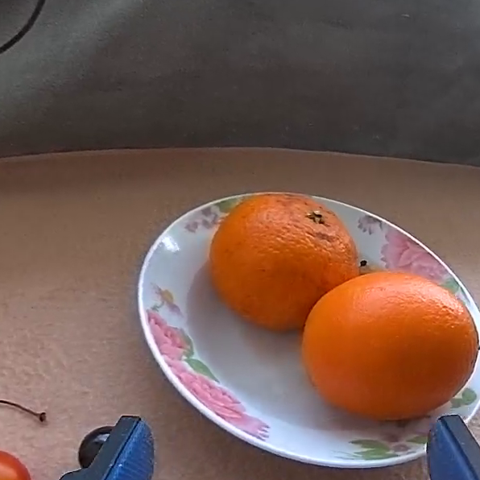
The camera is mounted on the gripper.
Hey, how wide's the large orange at pixel (387,345)?
Options: 43 millimetres | 15 millimetres | 25 millimetres | 72 millimetres
Answer:
72 millimetres
Depth to the flowered white plate, please.
Options: 136 millimetres | 225 millimetres
Answer:
225 millimetres
From the camera, how far is the grey blanket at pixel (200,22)?
Options: 122 millimetres | 262 millimetres
Answer:
262 millimetres
